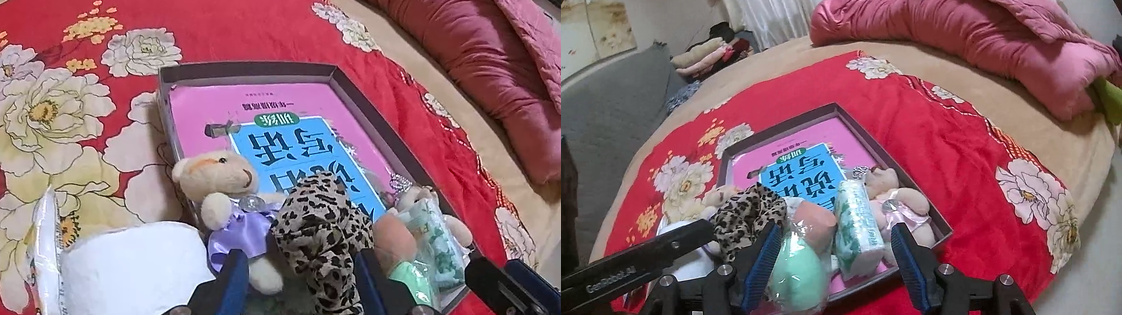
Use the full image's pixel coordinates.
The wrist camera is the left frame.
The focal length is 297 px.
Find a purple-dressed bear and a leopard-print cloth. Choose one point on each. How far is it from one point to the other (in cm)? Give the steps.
Purple-dressed bear: pixel (230, 200), depth ≈ 16.1 cm
Leopard-print cloth: pixel (327, 253), depth ≈ 14.3 cm
Offset across the image ≈ 5.8 cm
Depth offset = 16.1 − 14.3 = 1.8 cm
Total distance = √(offset across the image² + depth offset²) = √(5.8² + 1.8²) = 6.1 cm
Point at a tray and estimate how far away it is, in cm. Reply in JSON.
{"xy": [331, 70], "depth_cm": 36.4}
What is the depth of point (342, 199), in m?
0.17
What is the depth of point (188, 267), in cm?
12.4
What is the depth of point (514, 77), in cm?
47.9
